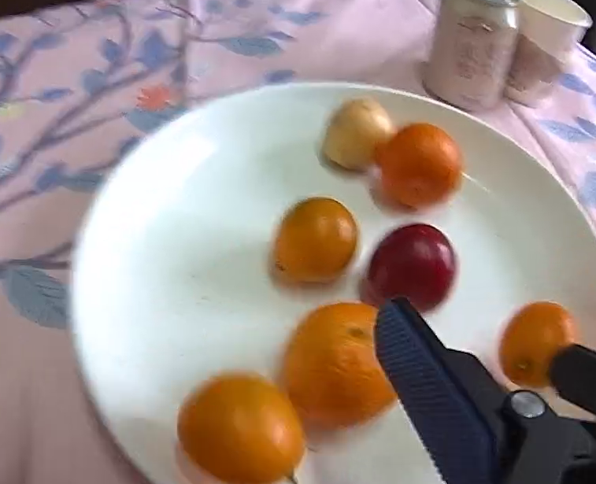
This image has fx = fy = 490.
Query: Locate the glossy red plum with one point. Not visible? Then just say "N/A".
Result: <412, 268>
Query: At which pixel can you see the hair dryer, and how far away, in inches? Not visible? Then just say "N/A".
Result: N/A
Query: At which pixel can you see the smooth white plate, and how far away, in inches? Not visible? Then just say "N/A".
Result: <153, 201>, 8.9 in
